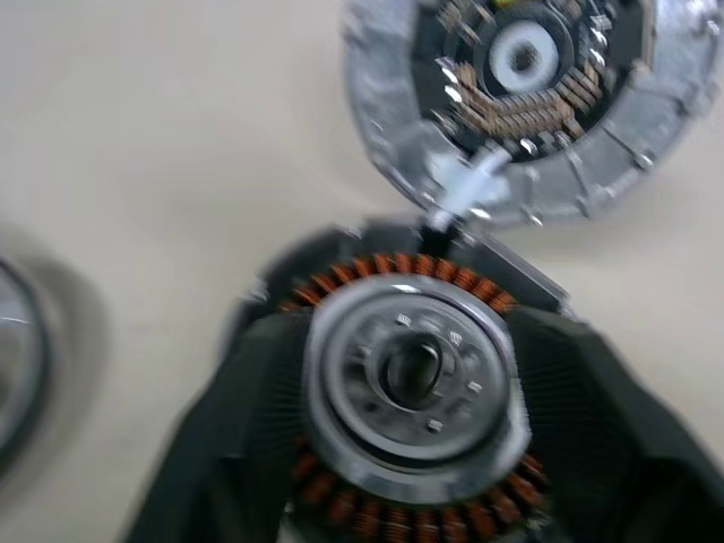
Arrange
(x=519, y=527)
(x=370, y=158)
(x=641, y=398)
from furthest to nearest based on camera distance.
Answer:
(x=370, y=158) → (x=519, y=527) → (x=641, y=398)

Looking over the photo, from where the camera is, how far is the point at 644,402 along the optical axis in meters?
0.065

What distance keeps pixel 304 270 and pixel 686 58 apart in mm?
109

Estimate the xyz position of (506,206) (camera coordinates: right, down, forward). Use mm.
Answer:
(42, -19, 127)

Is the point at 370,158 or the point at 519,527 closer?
the point at 519,527

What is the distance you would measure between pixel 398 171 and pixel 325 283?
0.038 m

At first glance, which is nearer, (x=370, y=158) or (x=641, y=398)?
(x=641, y=398)

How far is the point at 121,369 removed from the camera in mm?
126

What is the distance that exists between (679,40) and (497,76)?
1.67 inches

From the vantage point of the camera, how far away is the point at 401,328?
116mm

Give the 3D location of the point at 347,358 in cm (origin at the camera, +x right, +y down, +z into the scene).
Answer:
(-0.2, 2.1, 11.0)

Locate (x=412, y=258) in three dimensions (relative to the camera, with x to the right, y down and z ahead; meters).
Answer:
(0.016, -0.004, 0.132)

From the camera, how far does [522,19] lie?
4.39 inches

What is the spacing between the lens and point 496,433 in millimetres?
101

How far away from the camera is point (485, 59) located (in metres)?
0.116

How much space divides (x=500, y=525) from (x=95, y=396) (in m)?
0.107

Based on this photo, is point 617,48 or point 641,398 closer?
point 641,398

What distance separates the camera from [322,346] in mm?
111

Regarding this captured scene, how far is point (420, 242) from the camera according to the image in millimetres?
134

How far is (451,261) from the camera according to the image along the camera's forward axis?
0.133m

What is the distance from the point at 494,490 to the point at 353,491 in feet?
0.099

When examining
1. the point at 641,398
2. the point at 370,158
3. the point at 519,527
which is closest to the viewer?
the point at 641,398

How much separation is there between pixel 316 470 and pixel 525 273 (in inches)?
2.98
